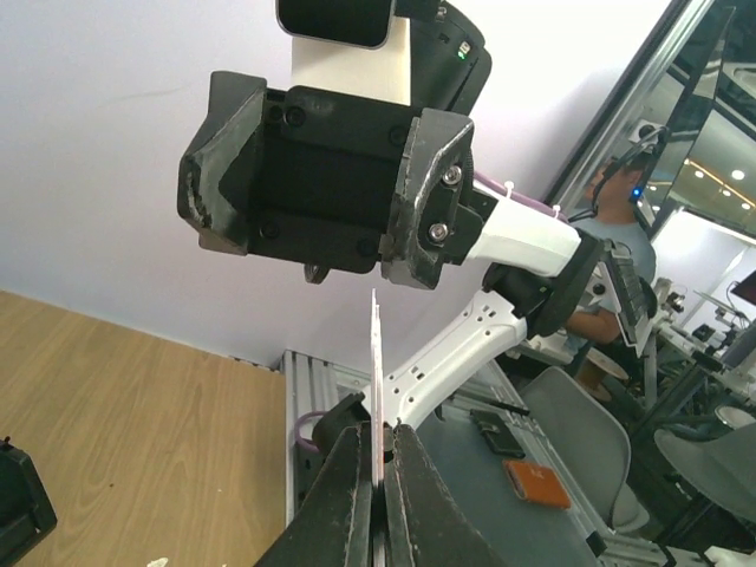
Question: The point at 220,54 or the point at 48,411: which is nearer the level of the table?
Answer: It's the point at 48,411.

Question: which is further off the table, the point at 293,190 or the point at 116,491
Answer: It's the point at 293,190.

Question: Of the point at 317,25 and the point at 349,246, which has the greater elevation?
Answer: The point at 317,25 is higher.

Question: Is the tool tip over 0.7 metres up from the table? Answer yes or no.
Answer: No

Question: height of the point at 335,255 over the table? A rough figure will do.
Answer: Its height is 0.37 metres.

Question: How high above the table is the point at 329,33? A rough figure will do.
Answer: It's 0.44 metres up.

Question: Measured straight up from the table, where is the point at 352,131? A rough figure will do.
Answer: Its height is 0.42 metres.

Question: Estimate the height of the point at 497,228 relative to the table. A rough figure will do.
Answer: Its height is 0.39 metres.

